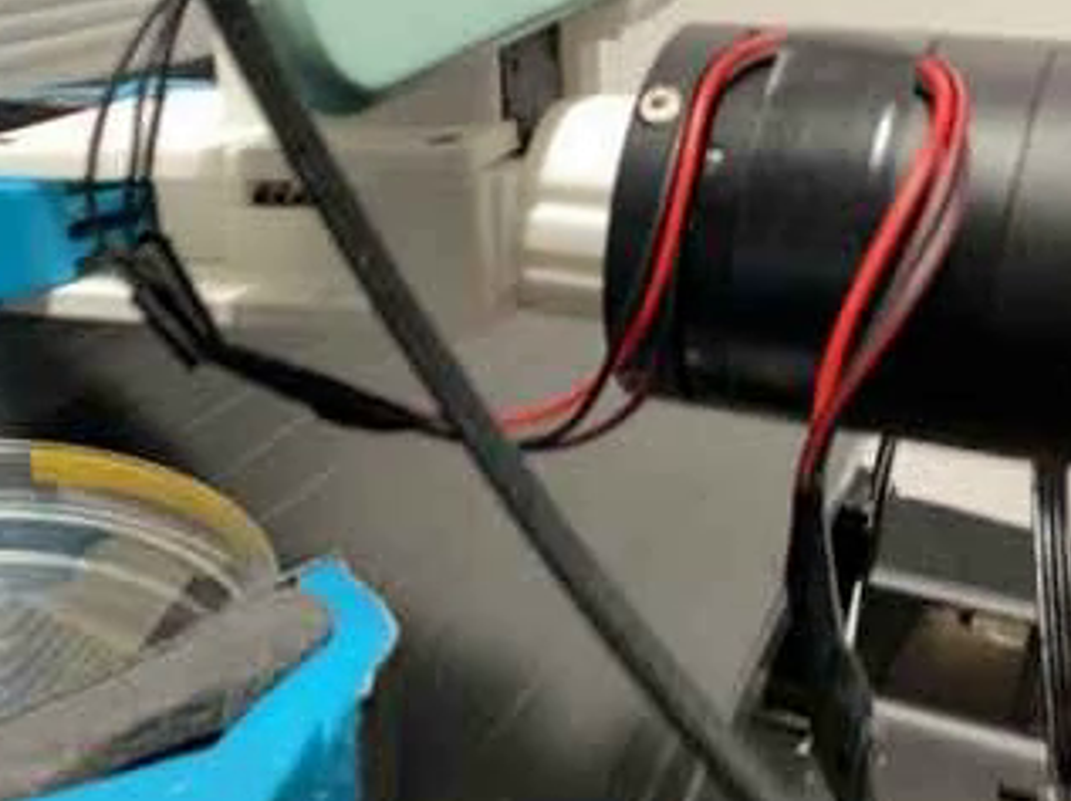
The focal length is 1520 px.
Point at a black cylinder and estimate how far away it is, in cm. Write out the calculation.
Pixel: (1065, 329)
Edge pixels: (953, 441), (1011, 43)
Size in the image = √((1011 − 953)² + (441 − 43)²) = 402 px
True size ≈ 4.7 cm
Depth = focal length × true size ÷ size in the image = 1520 × 4.7 ÷ 402 = 17.8 cm
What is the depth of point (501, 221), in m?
0.211
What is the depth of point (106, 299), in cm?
23.8
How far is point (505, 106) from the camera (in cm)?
21.5
